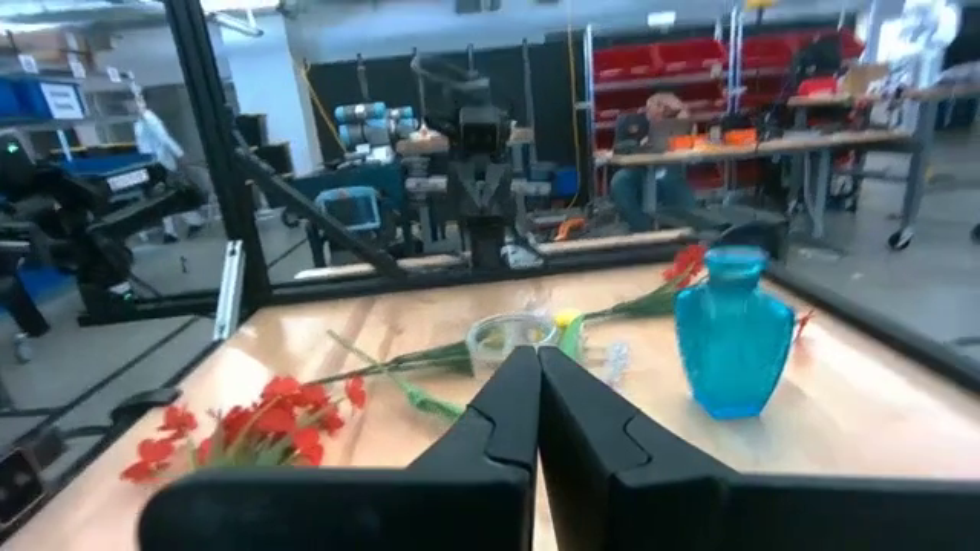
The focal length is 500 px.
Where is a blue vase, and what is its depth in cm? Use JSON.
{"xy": [732, 320], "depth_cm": 35.4}
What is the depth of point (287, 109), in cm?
467.3
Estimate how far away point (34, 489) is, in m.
0.365
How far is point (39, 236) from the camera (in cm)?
64.4
